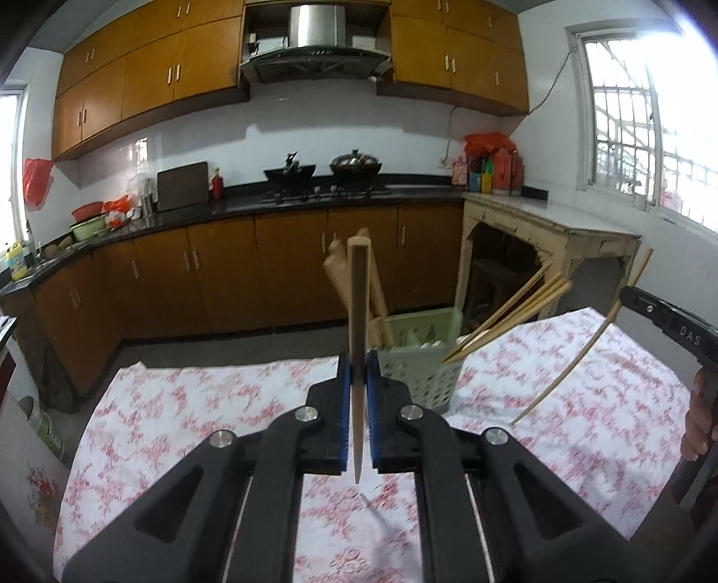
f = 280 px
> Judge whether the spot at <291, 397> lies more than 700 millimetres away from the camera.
no
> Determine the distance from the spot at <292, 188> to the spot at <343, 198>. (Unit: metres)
0.333 metres
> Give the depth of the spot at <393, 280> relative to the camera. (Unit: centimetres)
161.7 centimetres
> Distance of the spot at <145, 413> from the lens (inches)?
12.7 inches
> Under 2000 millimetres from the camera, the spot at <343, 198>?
yes
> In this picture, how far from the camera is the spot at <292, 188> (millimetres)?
1472 millimetres
